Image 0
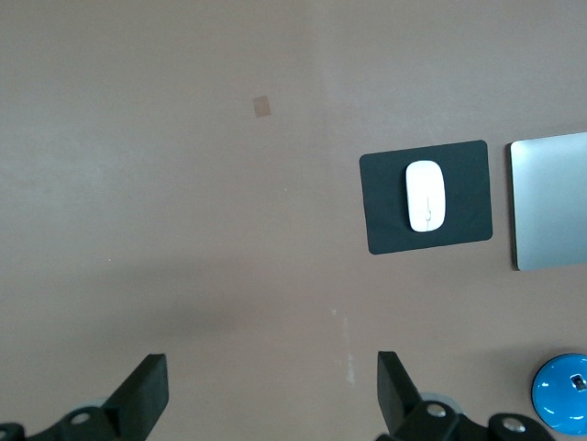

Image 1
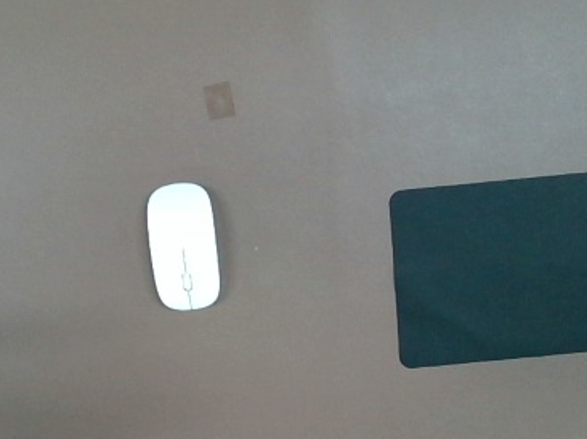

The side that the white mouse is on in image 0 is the right.
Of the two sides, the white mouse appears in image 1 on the left.
